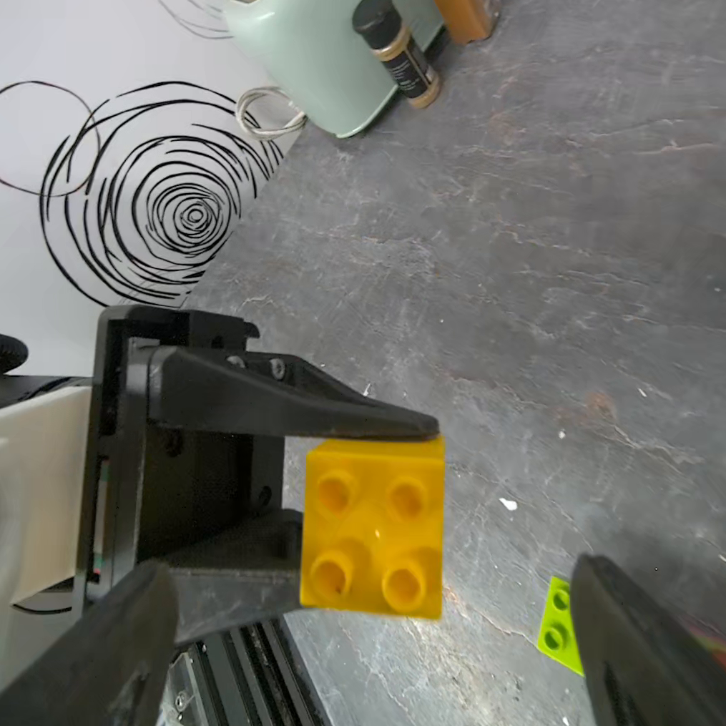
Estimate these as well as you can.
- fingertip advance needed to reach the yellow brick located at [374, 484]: 2cm
